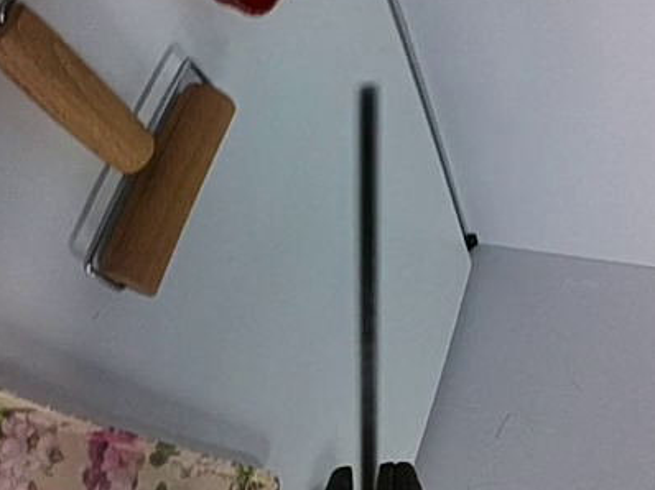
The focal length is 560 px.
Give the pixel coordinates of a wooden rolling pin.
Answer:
(60, 101)

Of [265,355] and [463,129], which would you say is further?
[463,129]

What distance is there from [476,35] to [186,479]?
1.636 ft

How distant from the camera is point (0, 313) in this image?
20.3 cm

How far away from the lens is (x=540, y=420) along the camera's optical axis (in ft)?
2.567

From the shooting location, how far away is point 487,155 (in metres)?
0.731

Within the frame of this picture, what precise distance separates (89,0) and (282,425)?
1.077ft

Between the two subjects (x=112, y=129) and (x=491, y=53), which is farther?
(x=491, y=53)

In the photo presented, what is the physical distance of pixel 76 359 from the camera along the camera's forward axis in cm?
24.2

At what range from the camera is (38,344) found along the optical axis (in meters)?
0.222

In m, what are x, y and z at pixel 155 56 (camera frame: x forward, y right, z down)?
(0.258, -0.087, -0.092)

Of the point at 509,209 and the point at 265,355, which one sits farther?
the point at 509,209

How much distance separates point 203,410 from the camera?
334 mm

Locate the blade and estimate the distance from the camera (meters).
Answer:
(366,280), 0.532 meters

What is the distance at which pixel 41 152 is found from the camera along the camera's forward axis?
211 mm

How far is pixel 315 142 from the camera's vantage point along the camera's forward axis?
0.410 meters

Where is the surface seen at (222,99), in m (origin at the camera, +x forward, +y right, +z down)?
(0.270, -0.053, -0.072)

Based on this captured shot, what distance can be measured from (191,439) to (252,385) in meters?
0.065

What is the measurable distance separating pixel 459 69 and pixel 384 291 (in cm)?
26.8
